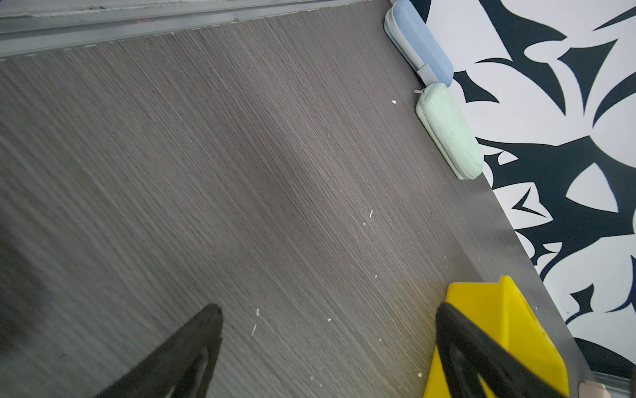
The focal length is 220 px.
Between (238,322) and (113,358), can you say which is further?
(238,322)

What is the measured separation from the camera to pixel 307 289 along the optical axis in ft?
0.648

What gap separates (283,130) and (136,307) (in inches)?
6.84

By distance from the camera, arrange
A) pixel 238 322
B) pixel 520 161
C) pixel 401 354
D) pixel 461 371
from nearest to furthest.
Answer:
pixel 461 371
pixel 238 322
pixel 401 354
pixel 520 161

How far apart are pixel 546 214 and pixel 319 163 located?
60.4 cm

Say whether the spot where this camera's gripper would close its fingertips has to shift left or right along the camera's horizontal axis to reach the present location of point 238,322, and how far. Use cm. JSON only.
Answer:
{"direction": "left", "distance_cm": 5.8}

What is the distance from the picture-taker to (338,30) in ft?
1.085

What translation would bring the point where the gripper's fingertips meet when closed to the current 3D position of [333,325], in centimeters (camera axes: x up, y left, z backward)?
(-6.1, -1.4, -10.7)

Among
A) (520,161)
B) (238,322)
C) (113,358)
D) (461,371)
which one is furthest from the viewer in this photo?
(520,161)

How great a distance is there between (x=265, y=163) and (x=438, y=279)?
0.922 ft

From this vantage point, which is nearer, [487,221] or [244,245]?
[244,245]

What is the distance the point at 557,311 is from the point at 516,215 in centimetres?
29.7

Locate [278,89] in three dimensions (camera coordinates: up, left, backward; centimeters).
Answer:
(10.6, 4.3, -23.8)

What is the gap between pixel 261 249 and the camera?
18.3cm

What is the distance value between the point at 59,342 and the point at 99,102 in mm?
135

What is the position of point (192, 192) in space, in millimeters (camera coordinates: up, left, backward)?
(2, 94, -165)

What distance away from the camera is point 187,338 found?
0.245ft

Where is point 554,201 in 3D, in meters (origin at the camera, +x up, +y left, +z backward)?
(-0.013, -0.529, -0.498)

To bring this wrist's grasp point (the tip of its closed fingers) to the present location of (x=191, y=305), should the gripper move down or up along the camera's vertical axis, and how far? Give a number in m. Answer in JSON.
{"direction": "down", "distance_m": 0.018}

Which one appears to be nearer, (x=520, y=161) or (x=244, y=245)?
(x=244, y=245)

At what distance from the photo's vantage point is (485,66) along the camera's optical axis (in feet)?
1.499

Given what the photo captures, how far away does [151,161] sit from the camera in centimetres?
15.6

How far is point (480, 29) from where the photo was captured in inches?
17.07

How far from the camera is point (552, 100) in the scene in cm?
42.8

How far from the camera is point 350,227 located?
244 mm

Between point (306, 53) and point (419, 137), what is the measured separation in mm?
228

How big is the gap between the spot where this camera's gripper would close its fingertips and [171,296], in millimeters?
106
